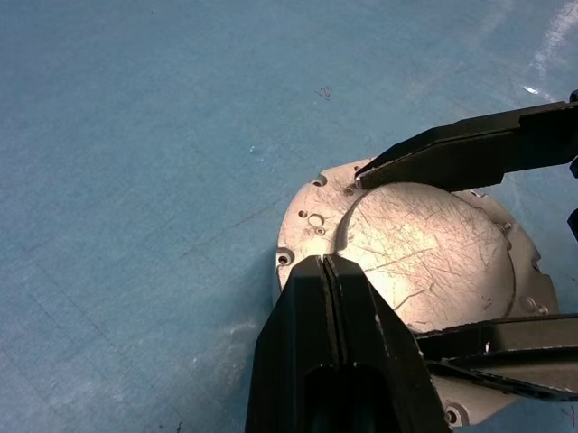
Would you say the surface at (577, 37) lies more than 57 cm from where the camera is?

no

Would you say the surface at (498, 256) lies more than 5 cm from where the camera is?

yes

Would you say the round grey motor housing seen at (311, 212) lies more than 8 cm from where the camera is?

yes

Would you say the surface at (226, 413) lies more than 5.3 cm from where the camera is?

yes

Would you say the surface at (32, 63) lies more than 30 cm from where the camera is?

no

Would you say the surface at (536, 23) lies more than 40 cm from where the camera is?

no

